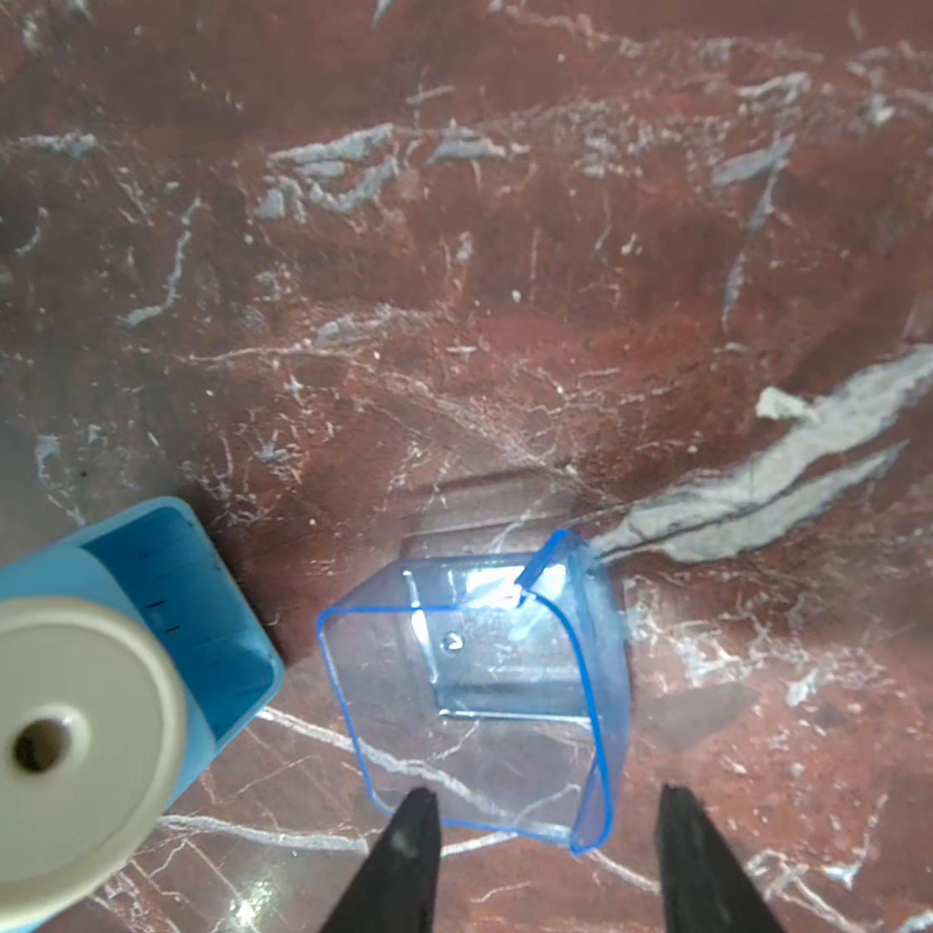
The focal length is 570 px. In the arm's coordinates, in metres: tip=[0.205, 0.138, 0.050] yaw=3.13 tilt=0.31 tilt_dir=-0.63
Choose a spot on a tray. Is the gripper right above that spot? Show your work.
Tray: at (476, 696)
Where the gripper would land: (595, 666)
Offset right in the picture ≈ -0.031 m
Offset up in the picture ≈ -0.014 m
Picture right, in the arm's axes = (cos(yaw), sin(yaw)) = (cos(3.13), sin(3.13)) = (-1.000, 0.012)
Picture up, in the arm's axes = (-sin(yaw), cos(yaw)) = (-0.012, -1.000)
Move = offset right × picture right + offset up × picture up = -0.031 × (-1.000, 0.012) + (-0.014) × (-0.012, -1.000) = (0.031, 0.014) m
New position = tip + move = (0.205, 0.138) + (0.031, 0.014) = (0.236, 0.152) m
Length of the move = √(0.031² + 0.014²) = 0.034 m
Lined up (within 0.02 m)? 0.034 ≥ 0.02, so no
